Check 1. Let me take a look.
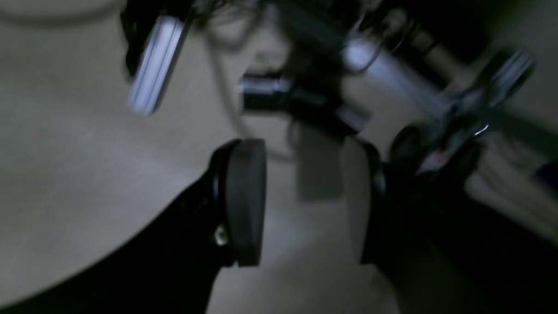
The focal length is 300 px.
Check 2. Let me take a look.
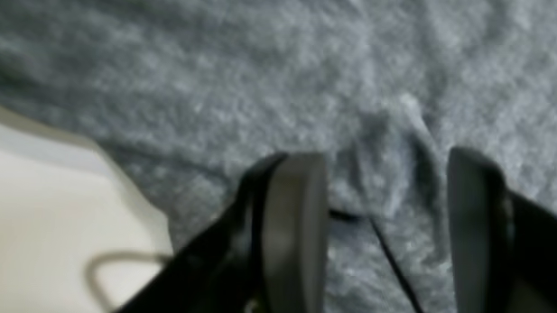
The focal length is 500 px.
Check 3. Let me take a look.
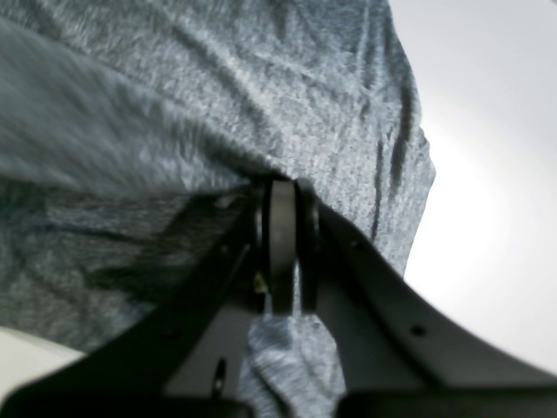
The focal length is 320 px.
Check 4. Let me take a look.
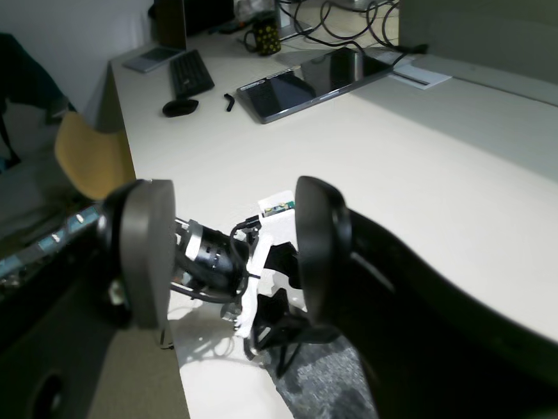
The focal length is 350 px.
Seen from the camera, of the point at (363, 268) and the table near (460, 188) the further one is the table near (460, 188).
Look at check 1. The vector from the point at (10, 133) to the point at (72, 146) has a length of three centimetres.
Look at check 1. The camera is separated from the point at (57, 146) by seventeen centimetres.
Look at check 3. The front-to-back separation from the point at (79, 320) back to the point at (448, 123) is nine centimetres.
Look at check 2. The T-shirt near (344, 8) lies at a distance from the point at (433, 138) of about six centimetres.
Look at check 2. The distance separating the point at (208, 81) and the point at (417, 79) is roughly eight centimetres.
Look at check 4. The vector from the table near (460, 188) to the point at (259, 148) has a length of thirty-five centimetres.
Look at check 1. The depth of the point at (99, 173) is seventeen centimetres.
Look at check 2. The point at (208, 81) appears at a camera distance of twenty centimetres.
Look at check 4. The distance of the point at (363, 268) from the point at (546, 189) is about fifty-four centimetres.
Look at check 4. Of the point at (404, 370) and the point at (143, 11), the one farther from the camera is the point at (143, 11).
